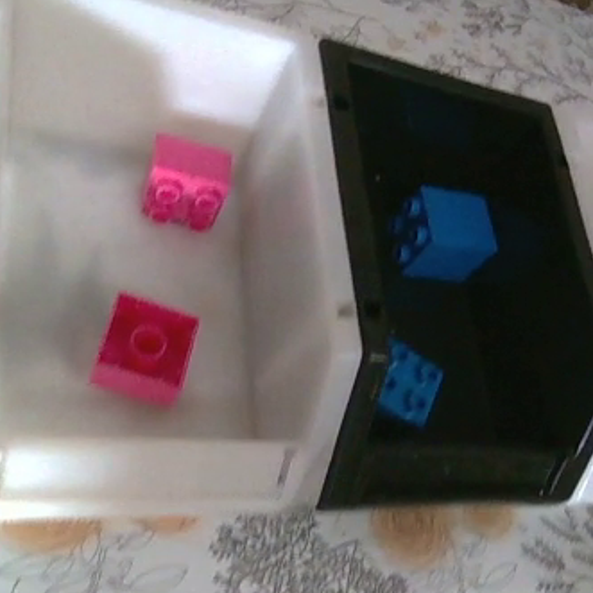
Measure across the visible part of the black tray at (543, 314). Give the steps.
Actual size ≈ 18.3 cm
Opposite edges: (474, 503), (476, 85)
Apparent size = √((476 - 474)² + (503 - 85)²) = 418 px
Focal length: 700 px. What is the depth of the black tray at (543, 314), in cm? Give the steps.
Distance from the camera = focal length · actual size / apparent size = 700 · 18.3 / 418 = 30.6 cm
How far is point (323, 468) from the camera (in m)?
0.246
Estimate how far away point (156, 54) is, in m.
0.267
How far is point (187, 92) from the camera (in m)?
0.285
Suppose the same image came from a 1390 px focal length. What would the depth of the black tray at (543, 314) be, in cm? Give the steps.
Distance from the camera = focal length · actual size / apparent size = 1390 · 18.3 / 418 = 60.9 cm
